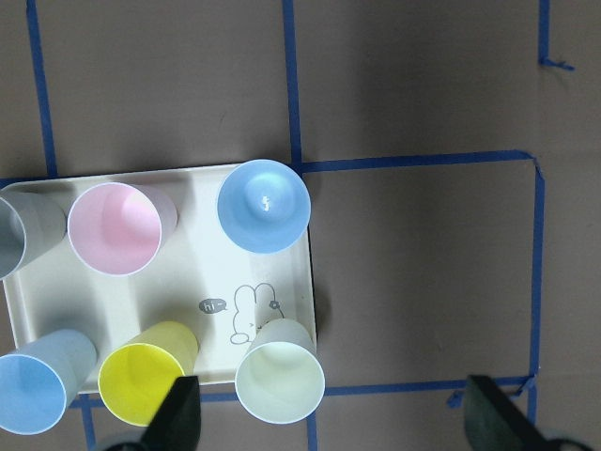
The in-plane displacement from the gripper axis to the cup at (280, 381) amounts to 37mm to the left and 125mm down.
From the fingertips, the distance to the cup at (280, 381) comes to 289mm.
